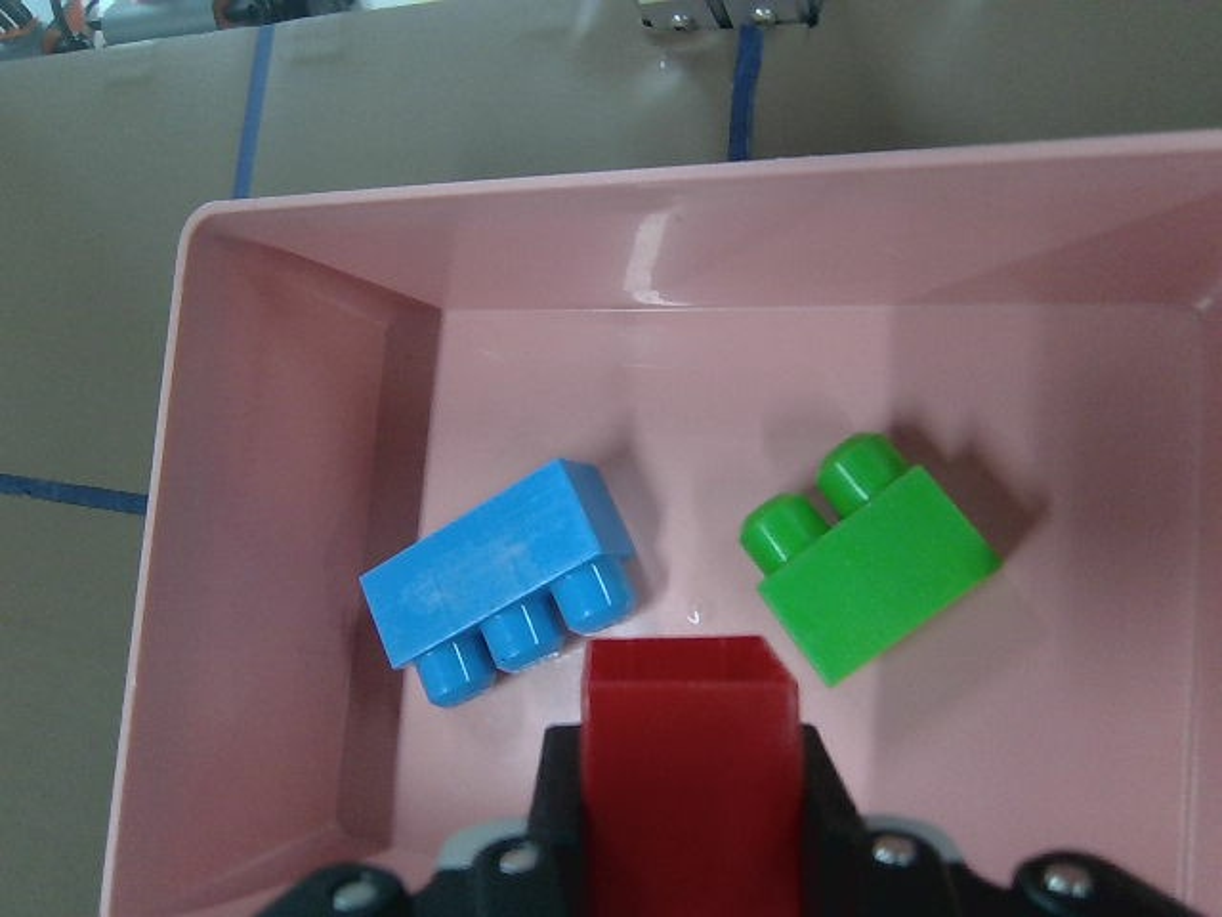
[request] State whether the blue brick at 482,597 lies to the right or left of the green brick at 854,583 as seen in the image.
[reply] Left
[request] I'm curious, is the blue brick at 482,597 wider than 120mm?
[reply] No
